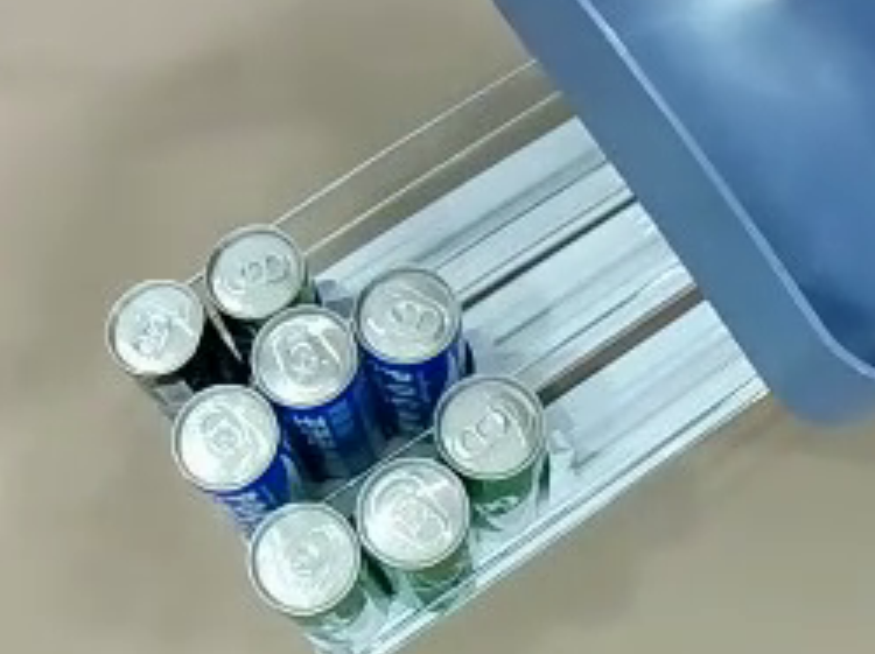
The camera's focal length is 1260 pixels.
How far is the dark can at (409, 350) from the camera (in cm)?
59.9
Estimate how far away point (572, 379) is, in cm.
73.2
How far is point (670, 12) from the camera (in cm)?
53.5
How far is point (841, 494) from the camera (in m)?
0.711
